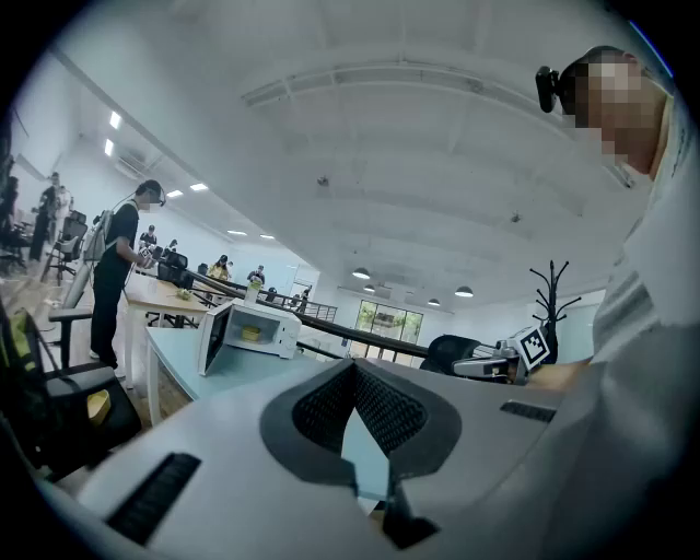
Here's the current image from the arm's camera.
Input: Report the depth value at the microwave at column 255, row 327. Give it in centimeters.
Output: 94.4 cm
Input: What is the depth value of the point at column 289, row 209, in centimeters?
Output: 317.3 cm
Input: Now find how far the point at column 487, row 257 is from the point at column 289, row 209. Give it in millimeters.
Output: 5242 mm
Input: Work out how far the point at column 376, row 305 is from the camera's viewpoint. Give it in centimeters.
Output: 663.0 cm
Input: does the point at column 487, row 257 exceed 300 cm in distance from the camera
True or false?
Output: true
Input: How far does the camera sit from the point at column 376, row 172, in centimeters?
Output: 266.7 cm
